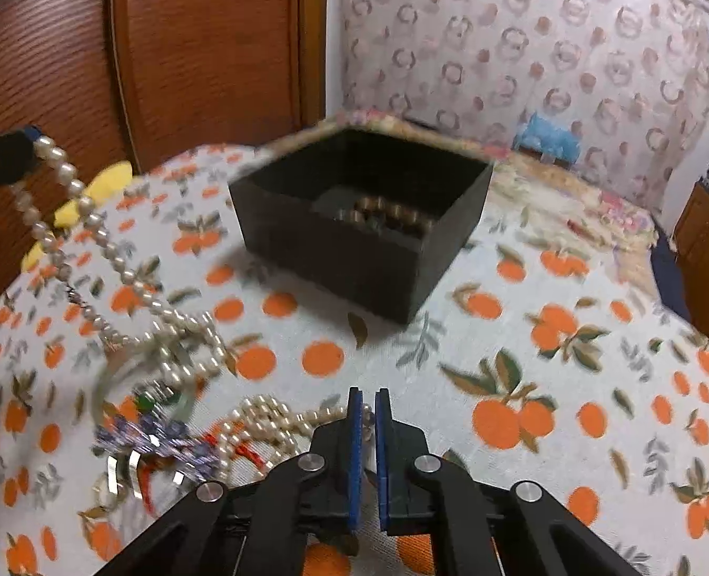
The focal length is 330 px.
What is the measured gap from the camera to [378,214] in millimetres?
224

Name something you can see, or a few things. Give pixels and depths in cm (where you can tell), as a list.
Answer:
- pale bangle (107,380)
- purple beaded ornament (160,438): 10.9 cm
- orange-print cloth (555,344): 16.3 cm
- black box (365,238): 14.6 cm

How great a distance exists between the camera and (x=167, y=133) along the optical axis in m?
0.767

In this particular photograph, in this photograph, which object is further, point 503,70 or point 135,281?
point 503,70

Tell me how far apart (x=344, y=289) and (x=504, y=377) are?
0.099 meters

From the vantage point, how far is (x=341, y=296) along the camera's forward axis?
190mm

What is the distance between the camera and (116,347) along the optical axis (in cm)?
16.4

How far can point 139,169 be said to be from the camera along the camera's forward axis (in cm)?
73.8

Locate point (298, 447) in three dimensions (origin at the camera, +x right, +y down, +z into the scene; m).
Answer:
(-0.025, 0.069, 0.128)

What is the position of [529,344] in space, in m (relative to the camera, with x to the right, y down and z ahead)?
(0.099, 0.031, 0.164)

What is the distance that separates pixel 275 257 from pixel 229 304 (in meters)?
0.042

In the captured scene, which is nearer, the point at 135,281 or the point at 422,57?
the point at 135,281

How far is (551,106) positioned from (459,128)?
613mm

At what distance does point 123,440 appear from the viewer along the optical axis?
100mm

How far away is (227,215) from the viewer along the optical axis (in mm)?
260

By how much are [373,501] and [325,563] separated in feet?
0.111

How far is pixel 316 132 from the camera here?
1.138 m

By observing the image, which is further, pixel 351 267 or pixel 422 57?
pixel 422 57
